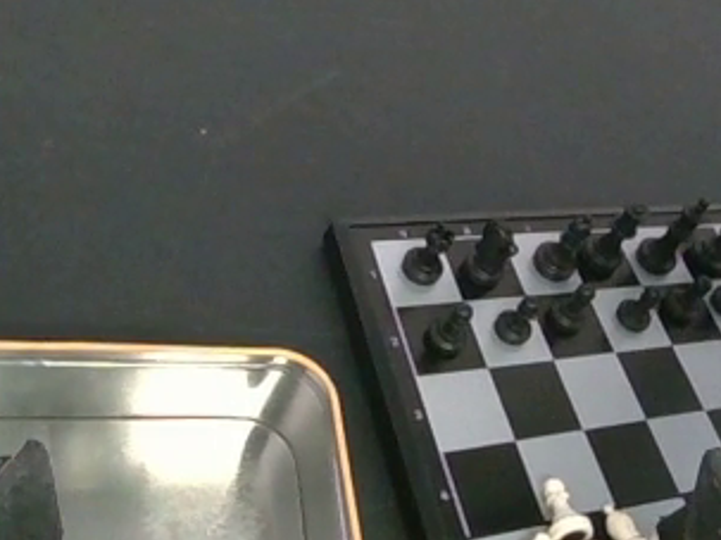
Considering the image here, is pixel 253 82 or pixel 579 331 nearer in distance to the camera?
pixel 579 331

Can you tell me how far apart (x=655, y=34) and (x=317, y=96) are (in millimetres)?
257

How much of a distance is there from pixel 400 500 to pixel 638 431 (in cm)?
10.5

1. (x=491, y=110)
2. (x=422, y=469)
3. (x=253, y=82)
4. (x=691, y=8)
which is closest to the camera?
(x=422, y=469)

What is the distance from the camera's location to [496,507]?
34.4 centimetres

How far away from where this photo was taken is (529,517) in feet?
1.136

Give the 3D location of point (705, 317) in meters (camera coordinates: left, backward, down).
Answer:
(-0.160, -0.432, 0.022)

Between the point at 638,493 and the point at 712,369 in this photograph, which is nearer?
the point at 638,493

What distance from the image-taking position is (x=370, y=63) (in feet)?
1.603

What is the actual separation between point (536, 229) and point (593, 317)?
0.050 m

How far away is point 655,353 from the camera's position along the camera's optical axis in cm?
41.0

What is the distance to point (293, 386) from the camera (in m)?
0.319

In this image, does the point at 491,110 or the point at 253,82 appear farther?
the point at 491,110

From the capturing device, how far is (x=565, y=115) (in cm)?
51.2

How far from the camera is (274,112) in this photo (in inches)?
17.60

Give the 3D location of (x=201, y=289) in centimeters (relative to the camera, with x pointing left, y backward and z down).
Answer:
(6.4, -37.8, 0.7)

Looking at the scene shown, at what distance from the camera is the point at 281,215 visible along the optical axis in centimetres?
41.3

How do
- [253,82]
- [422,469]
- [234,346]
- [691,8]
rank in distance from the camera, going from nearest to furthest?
[422,469]
[234,346]
[253,82]
[691,8]

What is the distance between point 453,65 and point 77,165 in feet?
0.713

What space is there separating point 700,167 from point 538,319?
0.185m

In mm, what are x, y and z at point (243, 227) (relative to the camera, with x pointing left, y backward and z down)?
(50, -403, -19)

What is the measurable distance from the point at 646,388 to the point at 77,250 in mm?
241

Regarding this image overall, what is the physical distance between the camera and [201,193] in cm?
40.6
